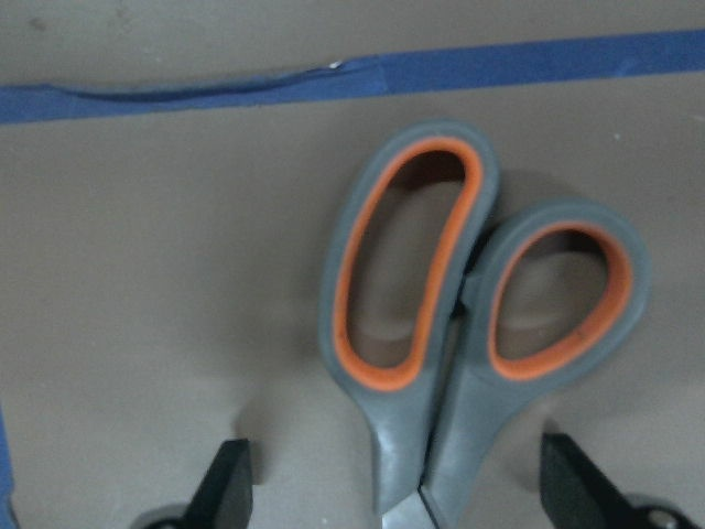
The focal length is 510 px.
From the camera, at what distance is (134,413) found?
14.2cm

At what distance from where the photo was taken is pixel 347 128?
128 millimetres

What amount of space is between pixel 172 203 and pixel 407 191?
6.1 cm

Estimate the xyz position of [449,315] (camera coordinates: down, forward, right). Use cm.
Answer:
(1.2, 12.8, 2.4)

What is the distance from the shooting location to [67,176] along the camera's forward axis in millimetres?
132

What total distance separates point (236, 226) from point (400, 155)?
0.150ft

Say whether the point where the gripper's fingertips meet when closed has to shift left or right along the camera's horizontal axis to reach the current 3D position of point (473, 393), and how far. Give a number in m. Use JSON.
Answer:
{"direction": "right", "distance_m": 0.018}

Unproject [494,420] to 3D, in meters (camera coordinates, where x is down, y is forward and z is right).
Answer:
(0.039, 0.130, 0.036)

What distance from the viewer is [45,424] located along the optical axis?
0.470ft

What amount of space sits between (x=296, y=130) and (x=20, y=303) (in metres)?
0.09

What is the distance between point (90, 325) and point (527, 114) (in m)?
0.13

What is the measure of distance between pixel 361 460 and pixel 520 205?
3.20 inches

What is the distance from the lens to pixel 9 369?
0.14 m

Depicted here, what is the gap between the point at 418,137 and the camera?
0.12m

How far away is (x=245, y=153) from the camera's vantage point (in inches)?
5.11

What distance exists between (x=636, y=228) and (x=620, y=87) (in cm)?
3.5

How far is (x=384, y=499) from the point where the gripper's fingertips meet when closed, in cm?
2.6

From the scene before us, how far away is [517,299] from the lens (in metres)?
0.13

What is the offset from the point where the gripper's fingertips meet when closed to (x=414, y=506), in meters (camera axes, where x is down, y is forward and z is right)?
(0.006, -0.025, 0.004)

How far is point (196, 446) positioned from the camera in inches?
5.64

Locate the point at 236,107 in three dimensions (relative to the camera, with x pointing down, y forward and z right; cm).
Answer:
(-4.0, 12.8, -2.9)
